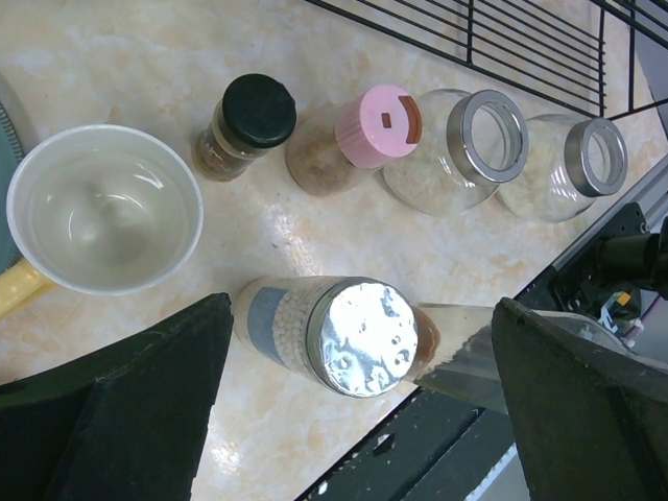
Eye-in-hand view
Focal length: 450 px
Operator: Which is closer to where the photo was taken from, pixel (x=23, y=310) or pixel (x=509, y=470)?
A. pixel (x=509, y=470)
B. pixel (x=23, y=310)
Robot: B
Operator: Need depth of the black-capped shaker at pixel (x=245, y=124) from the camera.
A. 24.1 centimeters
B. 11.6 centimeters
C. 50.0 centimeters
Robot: A
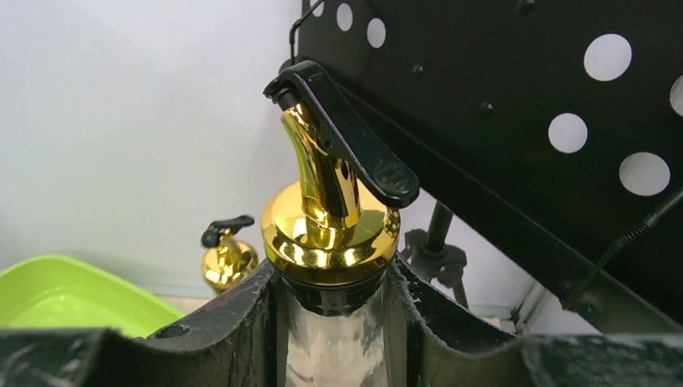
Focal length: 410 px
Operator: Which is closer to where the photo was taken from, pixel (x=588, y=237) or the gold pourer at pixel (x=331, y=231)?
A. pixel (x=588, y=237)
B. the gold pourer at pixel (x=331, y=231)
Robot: B
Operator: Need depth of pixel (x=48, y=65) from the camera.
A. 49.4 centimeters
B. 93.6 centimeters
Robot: A
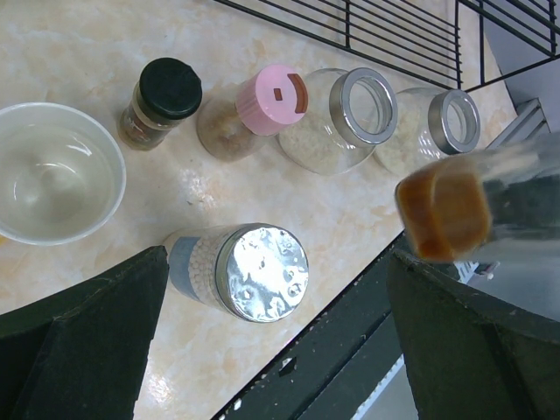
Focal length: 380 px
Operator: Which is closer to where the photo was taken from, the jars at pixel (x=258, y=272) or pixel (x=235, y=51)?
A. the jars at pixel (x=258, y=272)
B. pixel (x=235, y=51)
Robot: A
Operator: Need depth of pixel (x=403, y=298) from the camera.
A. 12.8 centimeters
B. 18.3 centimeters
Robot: A
